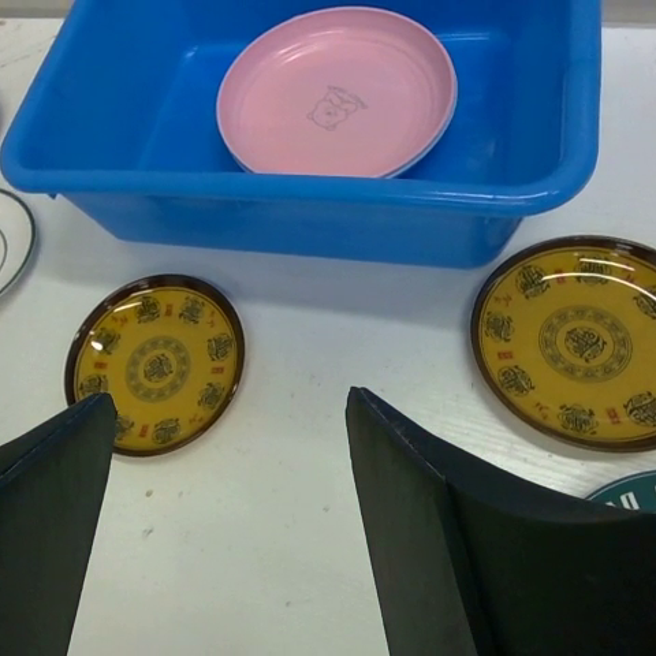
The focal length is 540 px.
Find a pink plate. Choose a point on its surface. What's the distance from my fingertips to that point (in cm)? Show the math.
Where the fingertips would meet: at (229, 402), depth ≈ 14.9 cm
Pink plate: at (342, 92), depth ≈ 47.2 cm
Forward = object depth − fingertip depth = 47.2 − 14.9 = 32.3 cm
Right of the fingertips ≈ 8.8 cm
Down from the fingertips ≈ -23.0 cm
Straight-line distance = √(forward² + right² + down²) = √(32.3² + 8.8² + (-23.0)²) = 40.6 cm
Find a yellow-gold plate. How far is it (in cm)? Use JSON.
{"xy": [161, 345], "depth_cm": 43.8}
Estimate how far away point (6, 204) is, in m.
0.56
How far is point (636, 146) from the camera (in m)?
0.41
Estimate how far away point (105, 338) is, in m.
0.45
